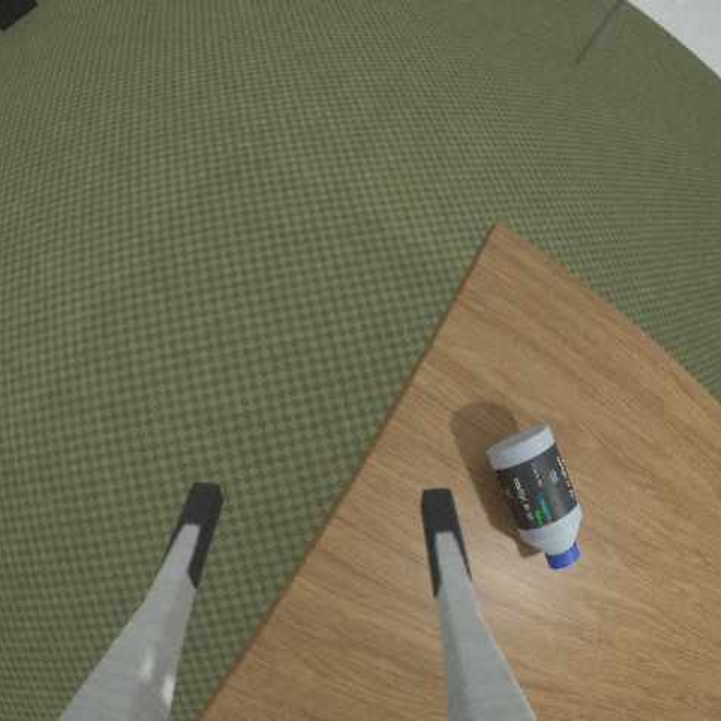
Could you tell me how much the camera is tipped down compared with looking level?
73 deg

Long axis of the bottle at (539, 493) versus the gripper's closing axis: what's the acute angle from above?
66 deg

